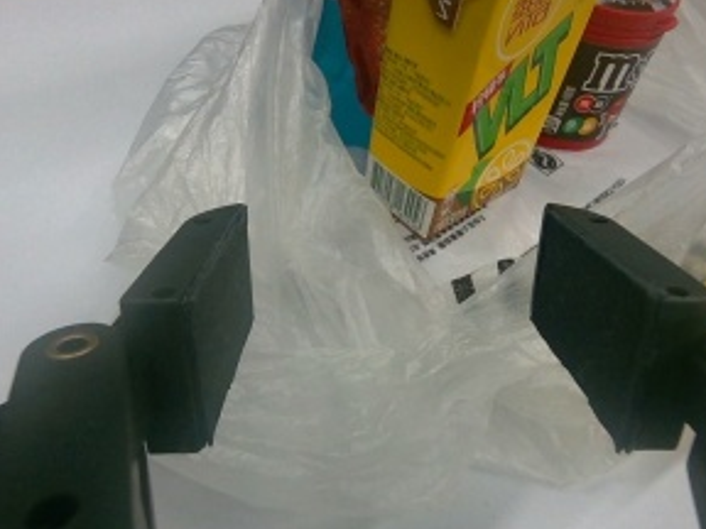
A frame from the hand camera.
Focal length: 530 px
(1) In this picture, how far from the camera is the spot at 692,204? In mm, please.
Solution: around 187 millimetres
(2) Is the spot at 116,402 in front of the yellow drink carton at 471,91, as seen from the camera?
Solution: yes
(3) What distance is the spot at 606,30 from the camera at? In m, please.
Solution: around 0.229 metres
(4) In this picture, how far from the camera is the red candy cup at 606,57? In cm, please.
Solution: around 23.6 centimetres
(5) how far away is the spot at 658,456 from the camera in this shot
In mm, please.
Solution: around 174 millimetres
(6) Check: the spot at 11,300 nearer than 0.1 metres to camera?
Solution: no
